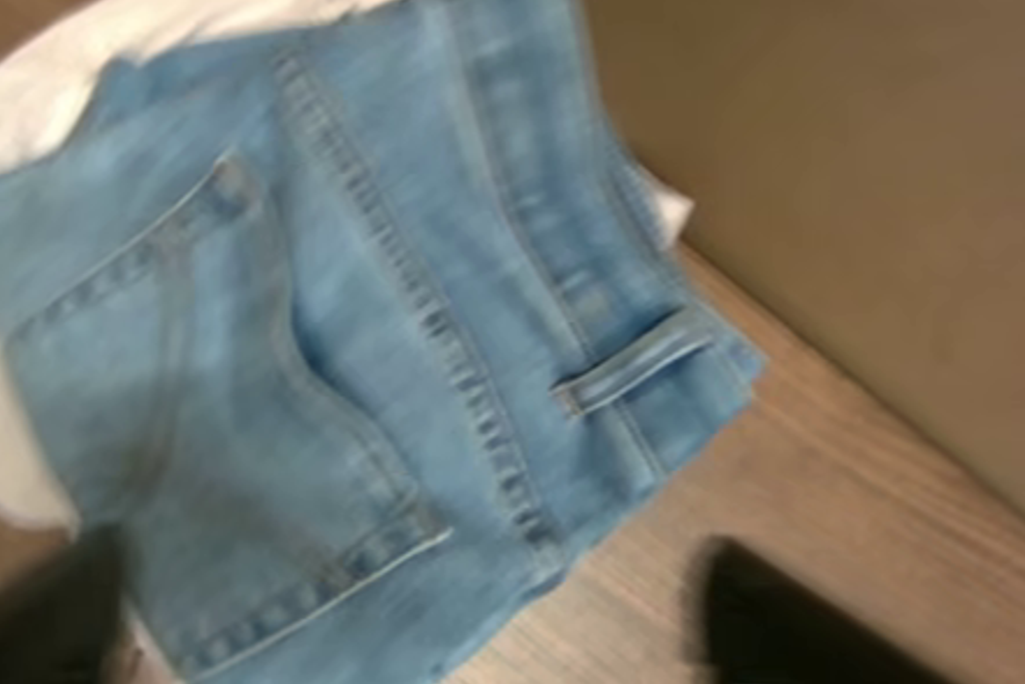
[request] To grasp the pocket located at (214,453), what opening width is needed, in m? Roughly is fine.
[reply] 0.08 m
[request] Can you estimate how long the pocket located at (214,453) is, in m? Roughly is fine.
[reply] 0.13 m
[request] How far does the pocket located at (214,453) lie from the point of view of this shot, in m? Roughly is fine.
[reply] 0.23 m
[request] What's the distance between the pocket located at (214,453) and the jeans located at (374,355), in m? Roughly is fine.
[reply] 0.06 m
